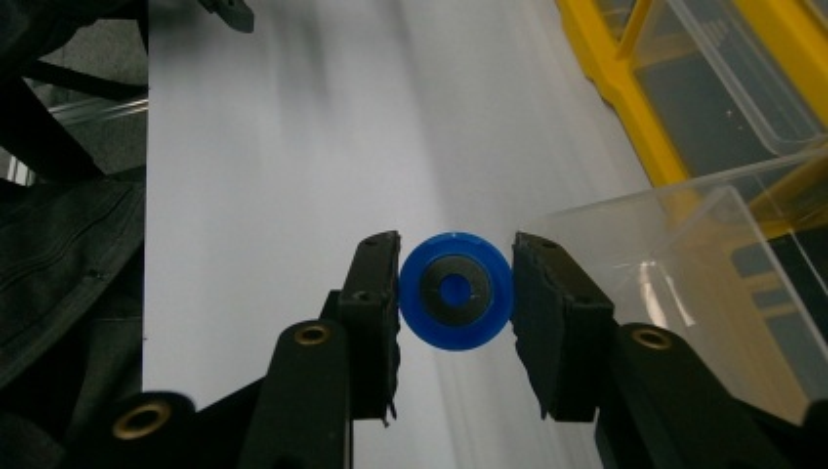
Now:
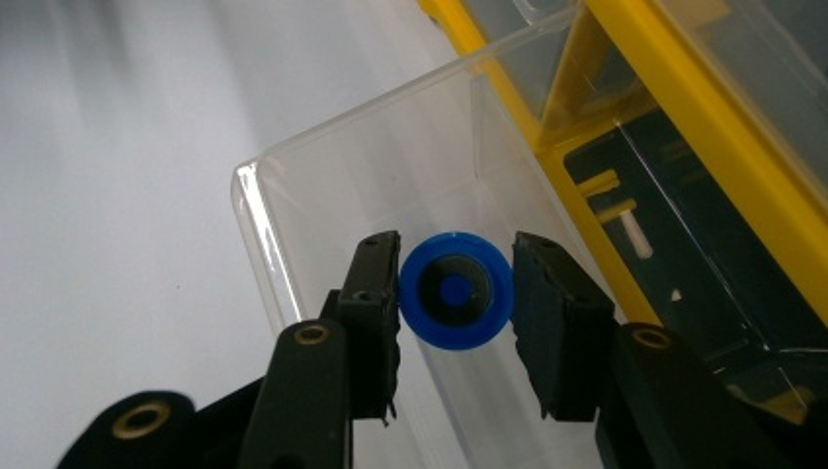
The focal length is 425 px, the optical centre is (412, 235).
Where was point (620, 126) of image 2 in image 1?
[793, 235]
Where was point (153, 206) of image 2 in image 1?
[337, 220]
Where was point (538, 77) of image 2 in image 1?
[753, 188]
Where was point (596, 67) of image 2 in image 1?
[806, 187]
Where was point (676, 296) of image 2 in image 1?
out of view
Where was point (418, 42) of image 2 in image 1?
[590, 120]
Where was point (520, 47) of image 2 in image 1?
[762, 168]
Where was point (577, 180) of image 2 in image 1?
[742, 274]
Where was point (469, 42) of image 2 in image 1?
[650, 132]
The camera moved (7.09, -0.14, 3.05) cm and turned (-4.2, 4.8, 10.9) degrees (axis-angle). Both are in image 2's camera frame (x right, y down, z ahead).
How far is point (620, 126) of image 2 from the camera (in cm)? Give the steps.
Same point in image 1: (793, 235)
Lens distortion: small
With the camera's turn undone = (793, 235) rotated by (4.2, -4.8, -10.9) degrees = (727, 140)
Disparity in x = 727 - 620 = 107 px
Pixels from centre = 727 - 412 = 315 px
Depth = (focal length * move right - pixels from centre * move ahead) / disparity = (425 * 7.09 - 315 * 3.05) / 107 = (3013.25 - 960.75) / 107 = 2052.5 / 107 = 19.2 cm
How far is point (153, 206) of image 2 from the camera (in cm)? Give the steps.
Same point in image 1: (337, 220)
Lens distortion: small
With the camera's turn undone = (337, 220) rotated by (4.2, -4.8, -10.9) degrees = (295, 207)
Disparity in x = 295 - 153 = 142 px
Pixels from centre = 295 - 412 = -117 px
Depth = (focal length * move right - pixels from centre * move ahead) / disparity = (425 * 7.09 - (-117) * 3.05) / 142 = (3013.25 - (-356.85)) / 142 = 3370.1 / 142 = 23.7 cm
